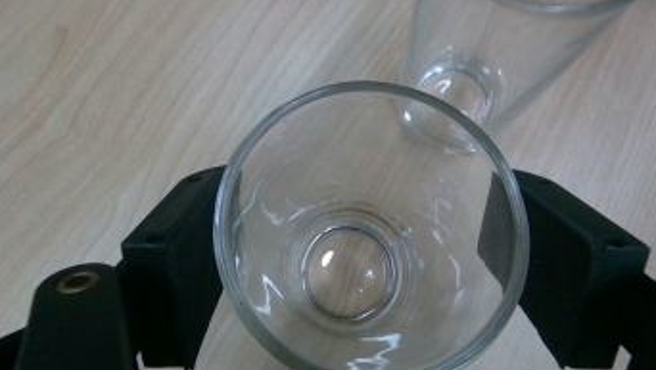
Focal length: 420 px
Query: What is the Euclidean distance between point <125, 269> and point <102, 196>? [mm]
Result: I'd say 154 mm.
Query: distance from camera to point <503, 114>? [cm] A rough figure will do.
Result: Approximately 18 cm.
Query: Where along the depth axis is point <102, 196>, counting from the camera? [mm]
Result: Estimated at 205 mm.
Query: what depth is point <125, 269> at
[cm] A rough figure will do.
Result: About 7 cm from the camera.
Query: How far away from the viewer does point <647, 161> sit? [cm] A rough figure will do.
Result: Somewhere near 20 cm.
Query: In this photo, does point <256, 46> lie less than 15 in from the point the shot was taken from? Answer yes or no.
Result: Yes.
